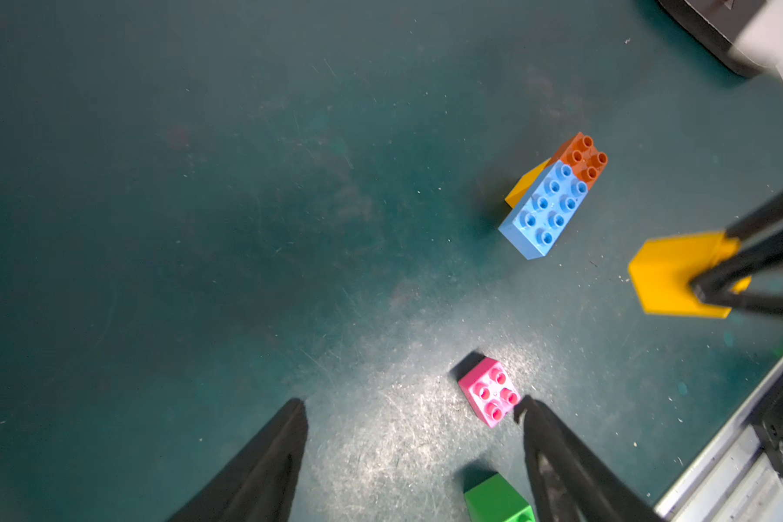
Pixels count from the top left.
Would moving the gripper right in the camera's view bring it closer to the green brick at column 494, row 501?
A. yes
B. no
A
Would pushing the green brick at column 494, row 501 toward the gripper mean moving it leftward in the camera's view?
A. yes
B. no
A
